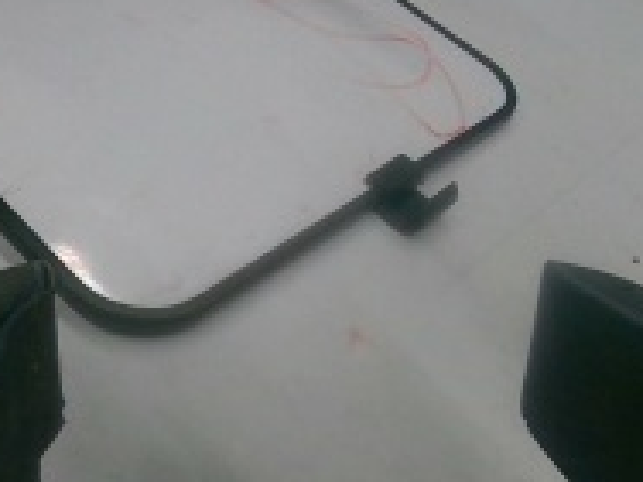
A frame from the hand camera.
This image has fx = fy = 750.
Q: Need depth of the spot at pixel column 104, row 261 from the camera.
A: approximately 0.15 meters
Q: Need depth of the spot at pixel column 401, row 18 from the camera.
A: approximately 0.25 meters
Q: Need depth of the spot at pixel column 179, row 449 from the camera.
A: approximately 0.13 meters
Q: Need depth of the spot at pixel column 559, row 367 from the camera.
A: approximately 0.10 meters
